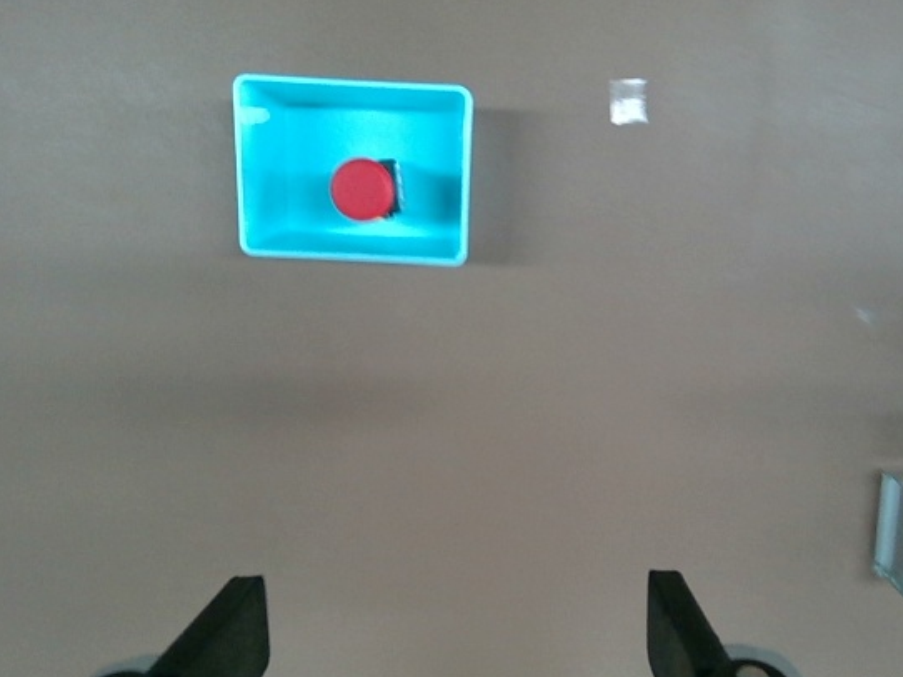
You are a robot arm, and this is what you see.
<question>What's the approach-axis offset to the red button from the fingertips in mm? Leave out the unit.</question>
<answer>245</answer>
